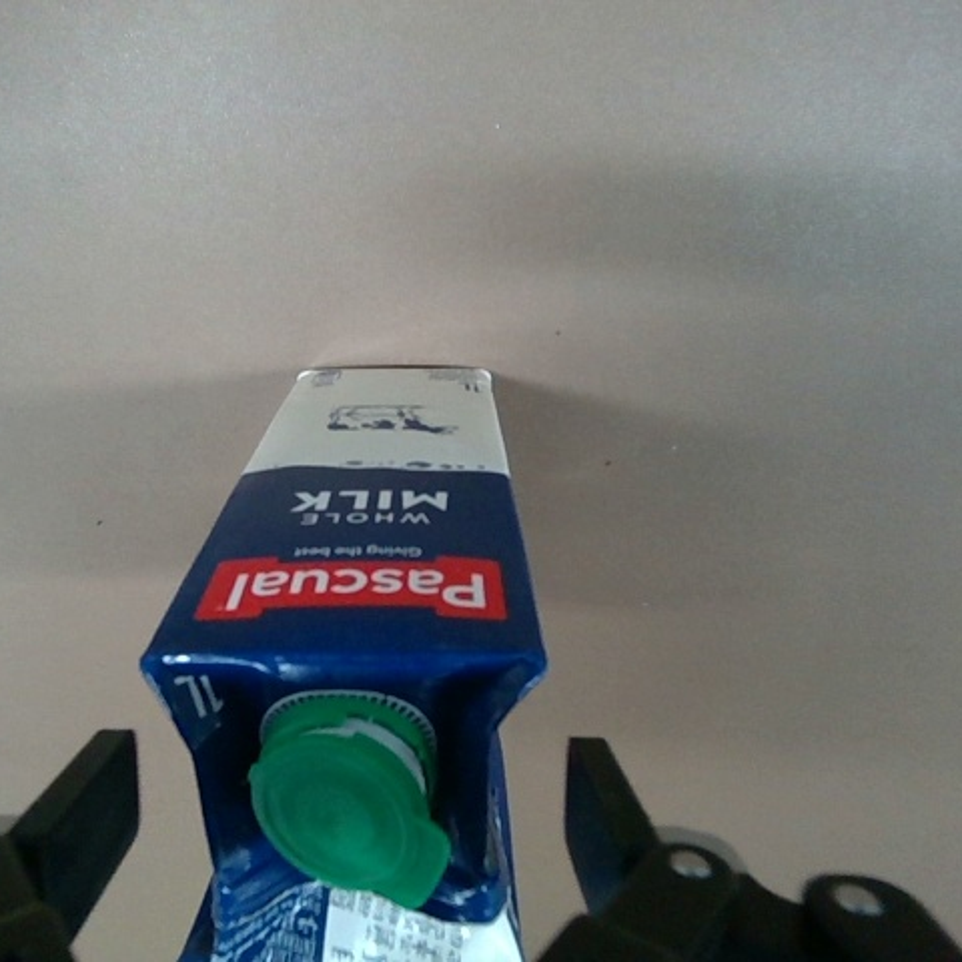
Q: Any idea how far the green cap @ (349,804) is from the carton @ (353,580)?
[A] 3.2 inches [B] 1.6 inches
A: B
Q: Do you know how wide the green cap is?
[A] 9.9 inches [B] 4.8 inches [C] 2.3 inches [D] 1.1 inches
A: D
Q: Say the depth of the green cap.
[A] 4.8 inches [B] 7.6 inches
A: A
